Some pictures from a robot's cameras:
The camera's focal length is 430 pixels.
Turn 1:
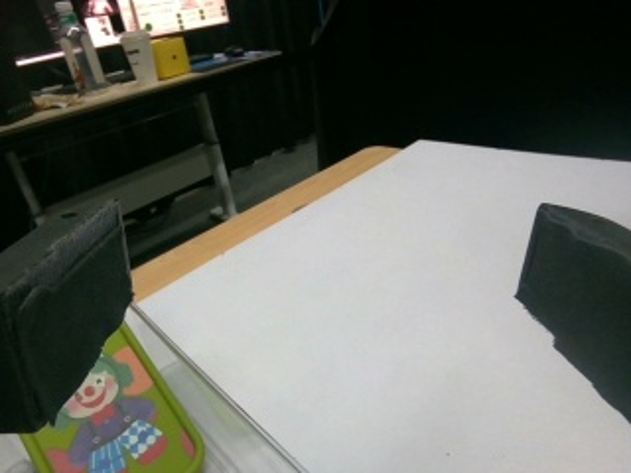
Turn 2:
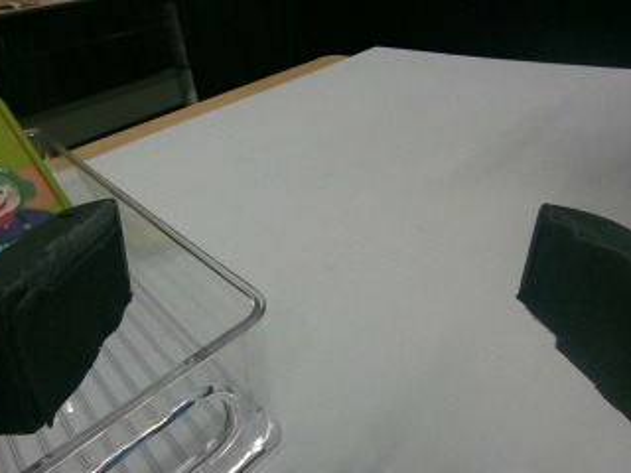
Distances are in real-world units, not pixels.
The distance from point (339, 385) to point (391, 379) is 1 inch.
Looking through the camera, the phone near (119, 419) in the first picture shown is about 9 inches away.
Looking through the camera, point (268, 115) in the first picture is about 101 inches away.
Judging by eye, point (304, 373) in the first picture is 12 inches from the camera.
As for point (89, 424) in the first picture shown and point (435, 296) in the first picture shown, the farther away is point (435, 296) in the first picture shown.
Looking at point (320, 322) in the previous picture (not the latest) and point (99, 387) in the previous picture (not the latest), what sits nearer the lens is point (99, 387) in the previous picture (not the latest).
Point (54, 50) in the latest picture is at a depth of 64 inches.
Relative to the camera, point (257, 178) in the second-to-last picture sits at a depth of 97 inches.
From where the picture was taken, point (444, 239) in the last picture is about 11 inches away.
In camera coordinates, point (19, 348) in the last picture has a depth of 2 inches.
